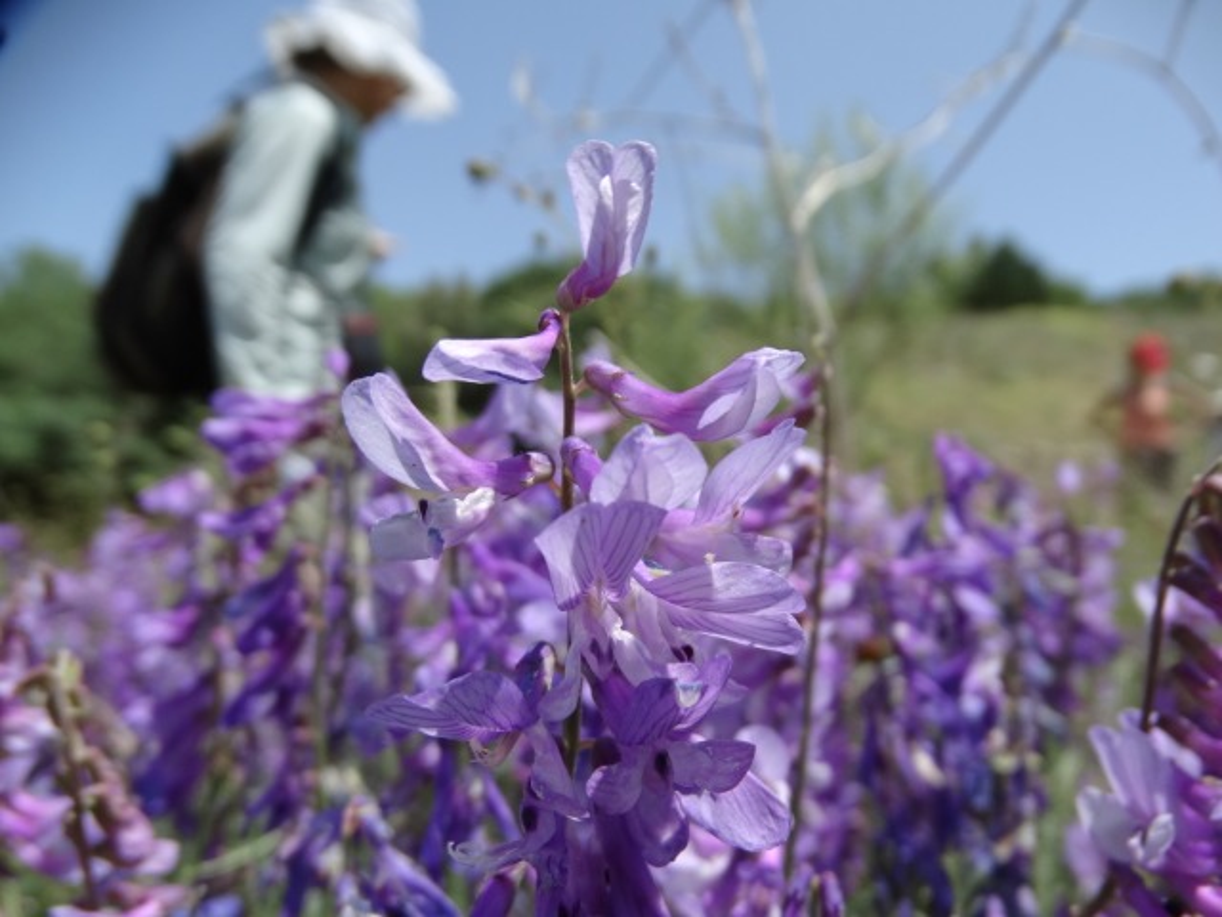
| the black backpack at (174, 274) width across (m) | 0.3 |
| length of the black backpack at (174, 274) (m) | 0.5 |
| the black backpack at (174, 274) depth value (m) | 2.9 |
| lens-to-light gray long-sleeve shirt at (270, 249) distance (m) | 2.7 |
